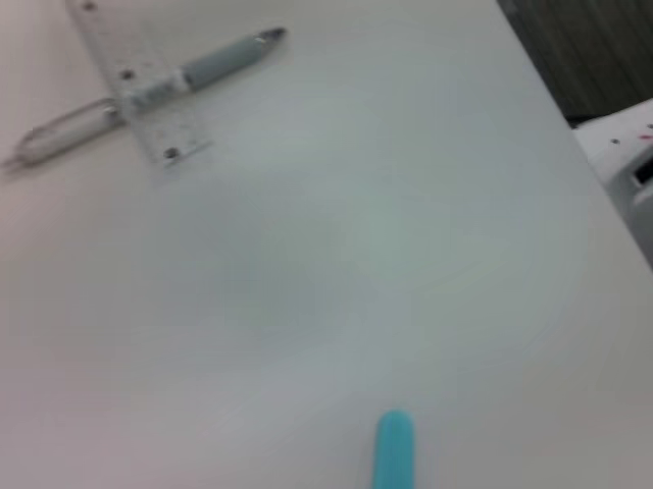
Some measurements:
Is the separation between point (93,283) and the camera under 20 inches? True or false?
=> true
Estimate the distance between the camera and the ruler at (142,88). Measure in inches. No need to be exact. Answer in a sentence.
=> Looking through the camera, the ruler at (142,88) is about 12 inches away.
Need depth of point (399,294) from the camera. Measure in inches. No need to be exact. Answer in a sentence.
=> Looking through the camera, point (399,294) is about 11 inches away.
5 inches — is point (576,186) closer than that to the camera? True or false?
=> false
